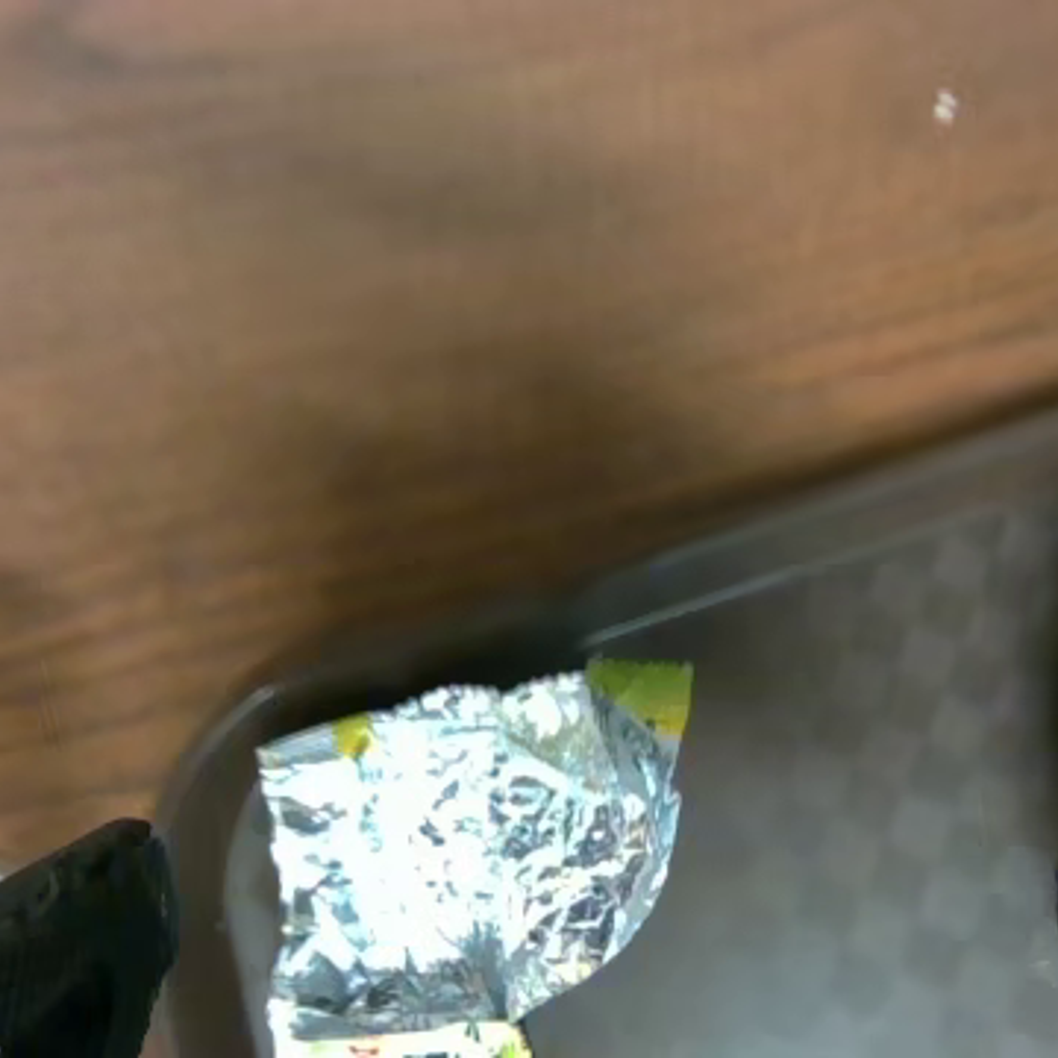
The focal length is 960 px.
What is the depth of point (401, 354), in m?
0.25
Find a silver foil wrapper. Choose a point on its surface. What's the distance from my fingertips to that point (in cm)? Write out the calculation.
Where the fingertips would meet: at (600, 868), depth: about 9.5 cm
Silver foil wrapper: at (474, 809), depth: about 19.8 cm
Forward = object depth - fingertip depth = 19.8 - 9.5 = 10.3 cm
Right of the fingertips: about -2.7 cm
Down from the fingertips: about 2.4 cm
Total distance = sqrt(forward^2 + right^2 + down^2) = sqrt(10.3^2 + (-2.7)^2 + 2.4^2) = 10.9 cm
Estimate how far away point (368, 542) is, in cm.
23.9
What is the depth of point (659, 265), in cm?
26.2
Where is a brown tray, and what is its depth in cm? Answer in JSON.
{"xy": [927, 621], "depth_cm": 23.1}
